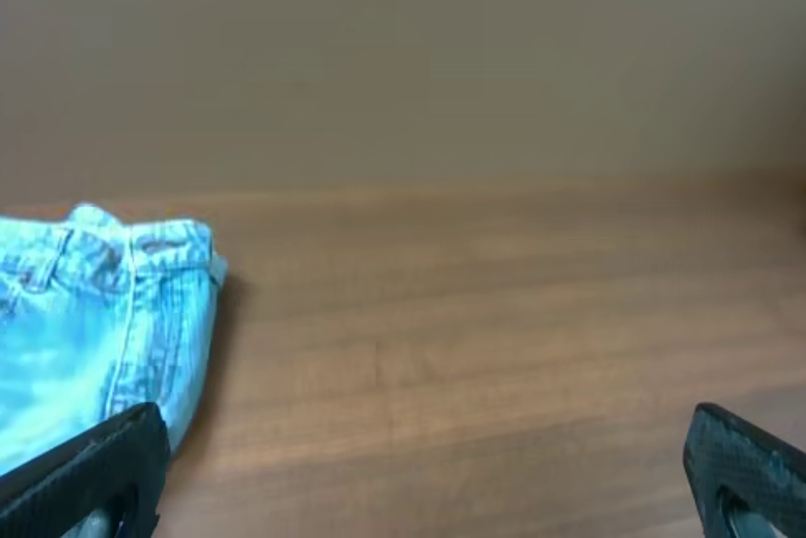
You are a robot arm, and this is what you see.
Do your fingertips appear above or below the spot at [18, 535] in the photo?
Above
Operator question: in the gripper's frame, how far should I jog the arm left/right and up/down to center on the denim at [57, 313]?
10.0 inches to the left; 5.2 inches down
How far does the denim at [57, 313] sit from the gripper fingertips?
Roughly 14.5 inches
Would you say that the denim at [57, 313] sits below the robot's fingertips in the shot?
No
